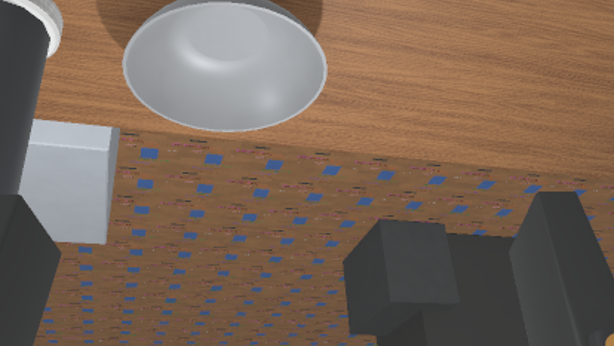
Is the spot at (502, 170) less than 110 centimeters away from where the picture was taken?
no
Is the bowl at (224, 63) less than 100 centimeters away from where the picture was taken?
yes
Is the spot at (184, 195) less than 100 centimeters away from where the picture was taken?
no
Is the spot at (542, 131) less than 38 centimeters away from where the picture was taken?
no
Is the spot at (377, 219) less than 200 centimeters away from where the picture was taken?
no
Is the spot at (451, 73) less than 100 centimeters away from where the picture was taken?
yes
